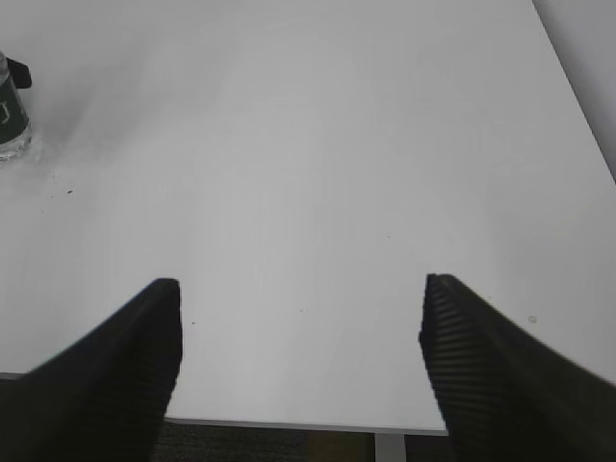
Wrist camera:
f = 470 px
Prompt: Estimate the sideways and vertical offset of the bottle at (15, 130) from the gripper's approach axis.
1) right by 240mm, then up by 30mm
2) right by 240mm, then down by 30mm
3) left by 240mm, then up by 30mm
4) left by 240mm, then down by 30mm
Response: 4) left by 240mm, then down by 30mm

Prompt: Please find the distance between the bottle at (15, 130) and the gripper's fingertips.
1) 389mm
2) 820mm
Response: 1) 389mm

